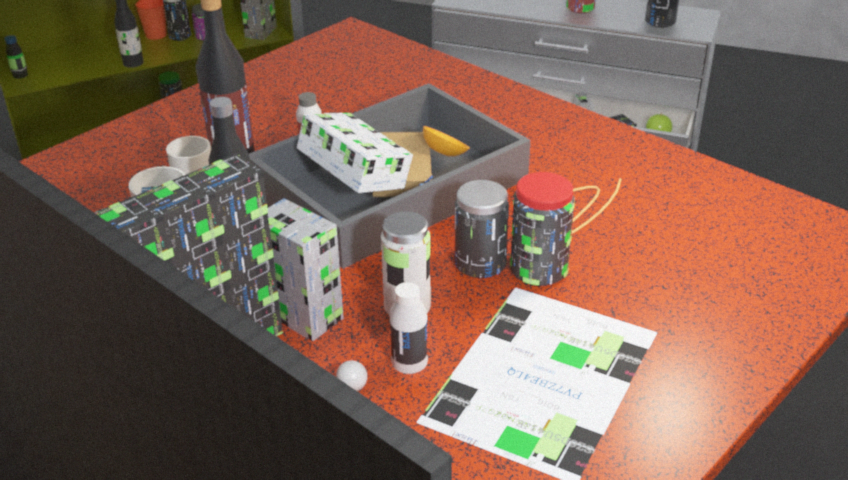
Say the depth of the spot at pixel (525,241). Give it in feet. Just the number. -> 4.7
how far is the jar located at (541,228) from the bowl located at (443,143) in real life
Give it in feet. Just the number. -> 1.0
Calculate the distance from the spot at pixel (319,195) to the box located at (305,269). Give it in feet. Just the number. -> 1.2
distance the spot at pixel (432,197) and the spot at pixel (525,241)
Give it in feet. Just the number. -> 0.7
